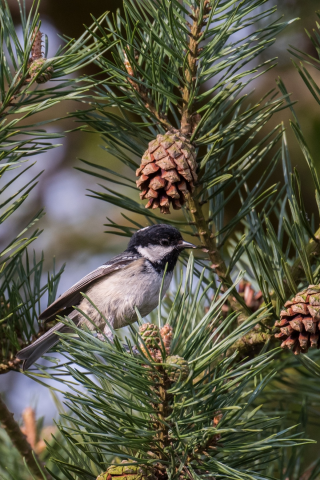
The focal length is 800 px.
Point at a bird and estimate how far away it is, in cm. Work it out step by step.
Pixel: (114, 288)
Edge pixels: (22, 364), (182, 238)
Size in the image = √((182 − 22)² + (364 − 238)²) = 204 px
Real size ≈ 11.6 cm
Depth = focal length × real size ÷ size in the image = 800 × 11.6 ÷ 204 = 45.5 cm
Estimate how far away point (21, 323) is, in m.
0.38
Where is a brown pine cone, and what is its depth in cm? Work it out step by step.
Pixel: (167, 171)
Edge pixels: (161, 212), (177, 130)
Size in the image = √((177 − 161)² + (212 − 130)²) = 84 px
Real size ≈ 3.5 cm
Depth = focal length × real size ÷ size in the image = 800 × 3.5 ÷ 84 = 33.3 cm
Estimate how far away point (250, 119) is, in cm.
35.3
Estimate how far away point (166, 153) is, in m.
0.33
